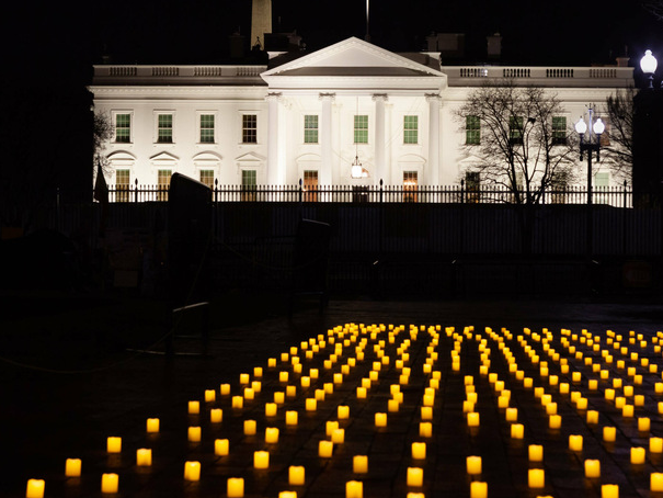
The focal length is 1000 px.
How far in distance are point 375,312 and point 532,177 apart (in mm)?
37084

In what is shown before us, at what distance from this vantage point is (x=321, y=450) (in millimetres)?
6562

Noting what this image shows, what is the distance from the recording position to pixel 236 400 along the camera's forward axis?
8.56 meters

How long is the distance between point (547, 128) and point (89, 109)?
3091 centimetres

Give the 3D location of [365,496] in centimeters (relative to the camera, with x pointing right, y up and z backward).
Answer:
(19, -134, -547)

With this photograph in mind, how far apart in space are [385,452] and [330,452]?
400 mm

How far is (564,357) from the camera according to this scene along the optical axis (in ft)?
41.9

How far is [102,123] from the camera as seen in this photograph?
225ft

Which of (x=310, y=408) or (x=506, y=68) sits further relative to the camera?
(x=506, y=68)

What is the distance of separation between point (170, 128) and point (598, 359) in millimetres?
61028

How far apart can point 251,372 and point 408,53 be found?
58483 millimetres

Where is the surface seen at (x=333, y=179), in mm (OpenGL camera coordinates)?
(153, 4660, -67176)

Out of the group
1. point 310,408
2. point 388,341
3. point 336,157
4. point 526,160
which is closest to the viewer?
point 310,408

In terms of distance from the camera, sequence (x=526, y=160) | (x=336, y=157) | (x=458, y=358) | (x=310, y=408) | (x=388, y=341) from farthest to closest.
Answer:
(x=336, y=157)
(x=526, y=160)
(x=388, y=341)
(x=458, y=358)
(x=310, y=408)

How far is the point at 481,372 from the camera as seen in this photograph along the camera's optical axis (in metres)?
11.1

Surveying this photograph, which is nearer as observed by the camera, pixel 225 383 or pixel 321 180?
pixel 225 383

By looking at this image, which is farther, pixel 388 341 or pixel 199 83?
pixel 199 83

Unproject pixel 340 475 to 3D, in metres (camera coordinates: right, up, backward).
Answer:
(0.05, -1.36, -6.03)

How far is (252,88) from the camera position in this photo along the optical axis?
70.0m

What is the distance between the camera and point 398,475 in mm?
6021

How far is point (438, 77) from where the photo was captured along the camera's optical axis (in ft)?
211

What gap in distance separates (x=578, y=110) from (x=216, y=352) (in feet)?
187

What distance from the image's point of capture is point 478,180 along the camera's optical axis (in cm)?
5882
